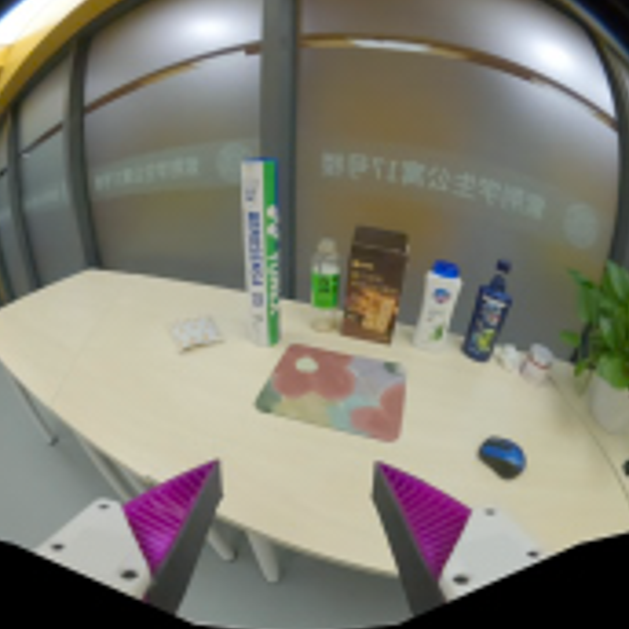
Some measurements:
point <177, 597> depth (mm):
64
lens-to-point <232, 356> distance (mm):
658
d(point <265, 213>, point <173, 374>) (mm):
363
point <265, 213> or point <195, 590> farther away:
point <195, 590>
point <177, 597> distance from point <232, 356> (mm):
608
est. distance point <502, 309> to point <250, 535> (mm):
739
